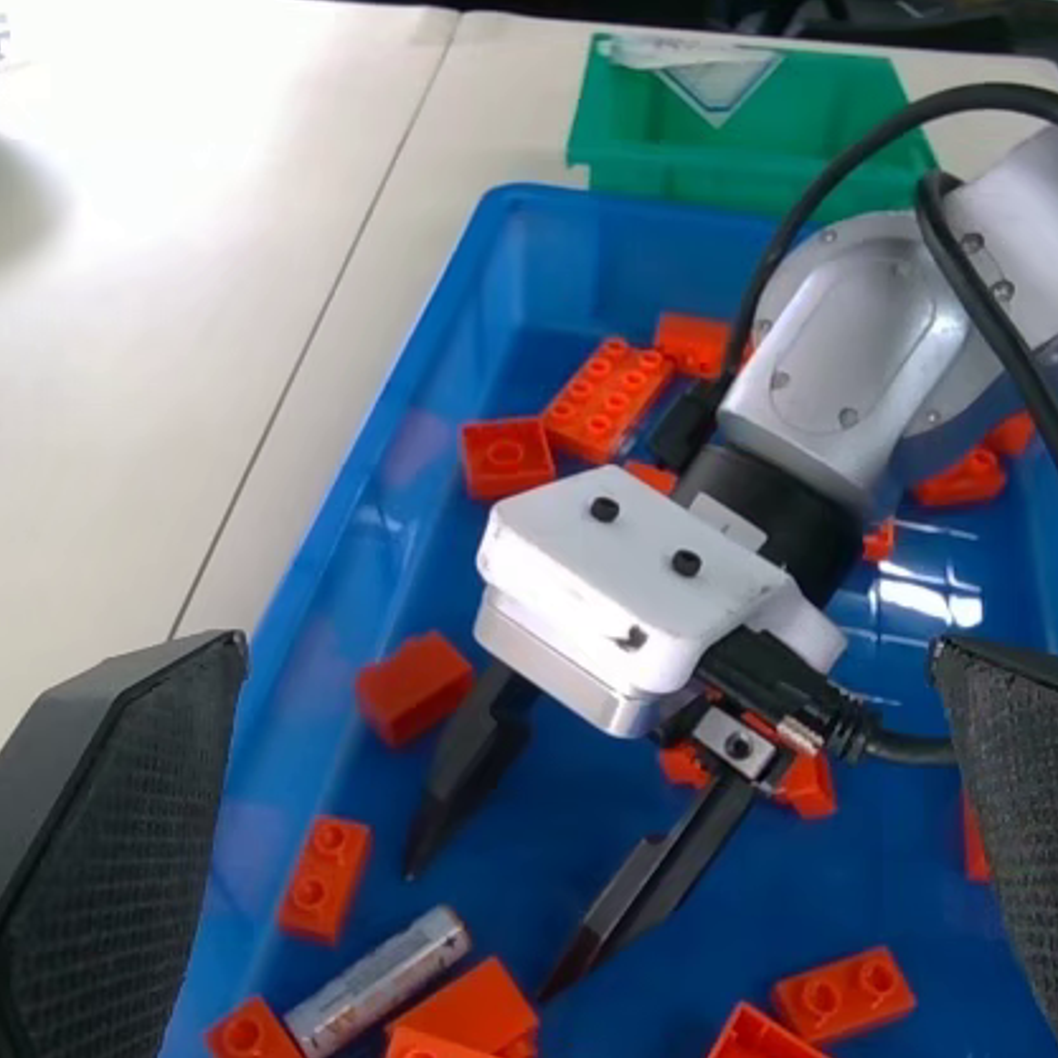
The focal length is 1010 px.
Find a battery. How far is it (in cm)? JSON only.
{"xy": [376, 980], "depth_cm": 22.2}
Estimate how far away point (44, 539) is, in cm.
34.3
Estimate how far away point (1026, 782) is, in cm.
8.4
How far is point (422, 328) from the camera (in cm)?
31.1
